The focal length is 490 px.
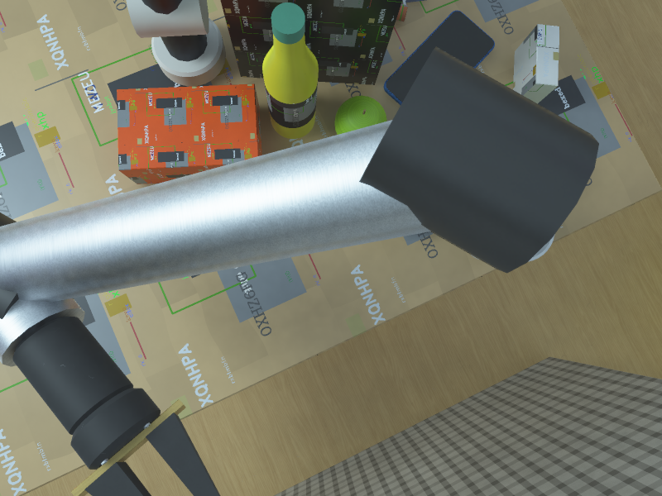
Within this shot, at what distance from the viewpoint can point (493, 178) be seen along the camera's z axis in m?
0.23

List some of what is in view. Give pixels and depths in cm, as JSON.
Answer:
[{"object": "box", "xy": [185, 130], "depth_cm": 58.6}, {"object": "bottle", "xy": [290, 74], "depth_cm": 50.0}]

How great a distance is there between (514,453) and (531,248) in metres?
0.76

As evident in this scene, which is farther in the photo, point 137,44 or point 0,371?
point 137,44

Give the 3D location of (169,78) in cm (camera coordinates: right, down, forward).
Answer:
(-21.5, -22.6, 65.6)

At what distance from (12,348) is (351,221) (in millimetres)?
271

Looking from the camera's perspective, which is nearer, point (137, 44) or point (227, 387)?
point (227, 387)

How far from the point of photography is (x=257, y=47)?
59.0cm

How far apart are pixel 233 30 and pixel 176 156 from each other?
0.16 m

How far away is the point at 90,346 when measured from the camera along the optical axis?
368 millimetres

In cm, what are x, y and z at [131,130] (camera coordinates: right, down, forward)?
(-23.5, -13.9, 58.2)

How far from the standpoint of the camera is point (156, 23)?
535mm

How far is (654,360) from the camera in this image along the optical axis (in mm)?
1302

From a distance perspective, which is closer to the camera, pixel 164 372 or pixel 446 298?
pixel 164 372

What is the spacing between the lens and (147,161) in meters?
0.58

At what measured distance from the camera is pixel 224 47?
0.66m

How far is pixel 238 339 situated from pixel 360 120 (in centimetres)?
31.4

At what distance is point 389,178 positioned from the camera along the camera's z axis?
23.9 cm
